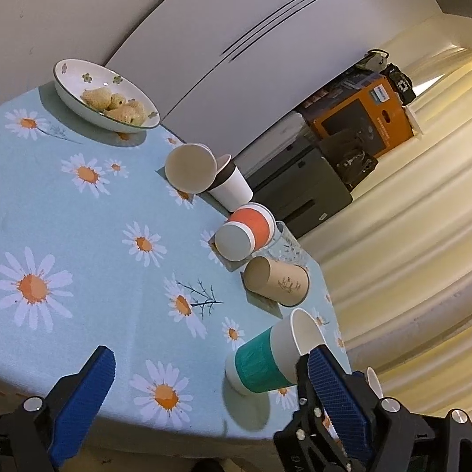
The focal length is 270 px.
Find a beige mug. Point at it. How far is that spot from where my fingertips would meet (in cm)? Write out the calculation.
Where the fingertips would meet: pixel (212, 348), depth ≈ 13.1 cm
Beige mug: pixel (284, 282), depth ≈ 37.6 cm
Ahead = object depth − fingertip depth = 37.6 − 13.1 = 24.5 cm
Right of the fingertips ≈ 10.0 cm
Down from the fingertips ≈ -2.6 cm
Total distance = √(ahead² + right² + down²) = √(24.5² + 10.0² + (-2.6)²) = 26.6 cm
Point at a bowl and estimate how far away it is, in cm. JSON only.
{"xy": [76, 76], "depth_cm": 32.0}
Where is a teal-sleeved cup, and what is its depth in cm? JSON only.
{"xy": [262, 364], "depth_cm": 24.1}
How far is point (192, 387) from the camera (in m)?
0.230
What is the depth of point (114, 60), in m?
1.090
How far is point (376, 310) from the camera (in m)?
1.005
